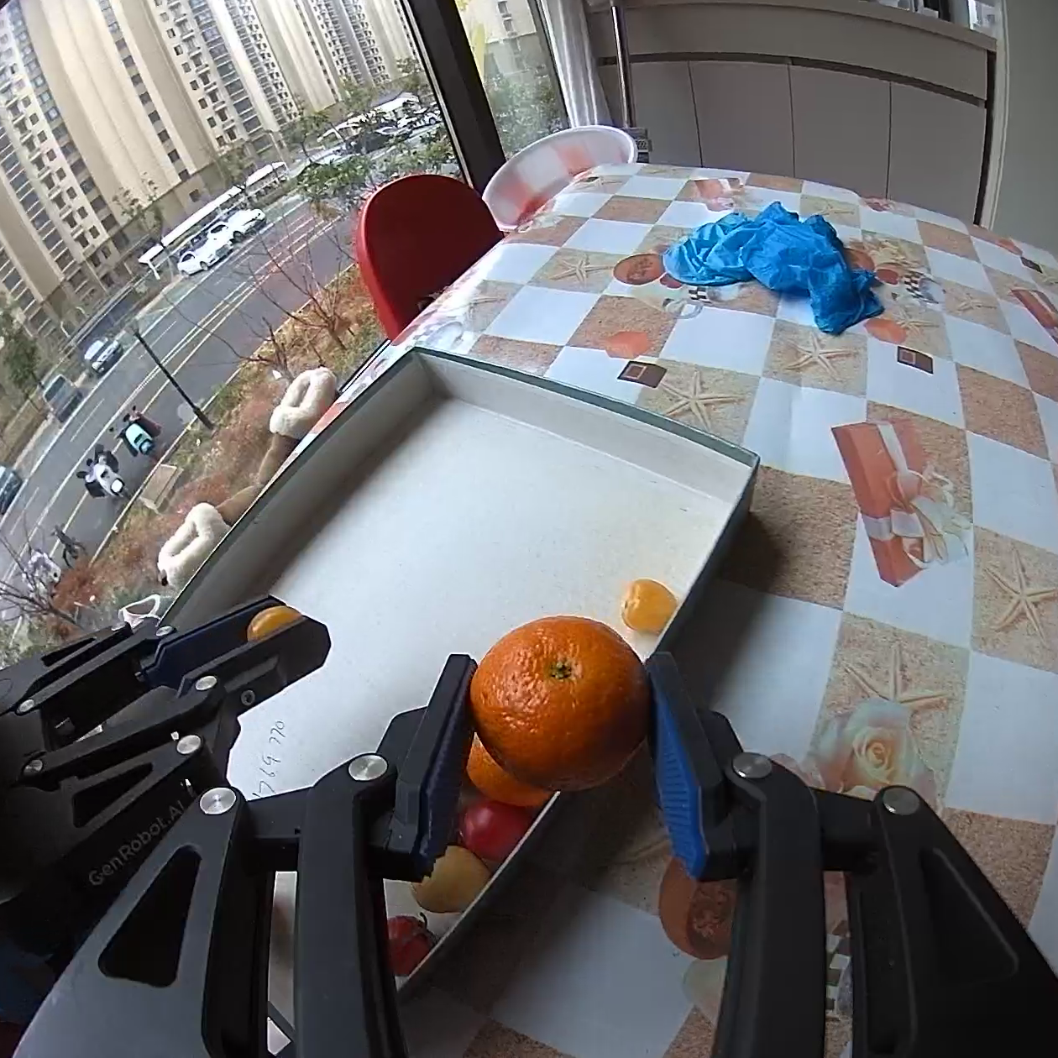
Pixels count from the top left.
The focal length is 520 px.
Width-wise, the large orange comes in at four centimetres.
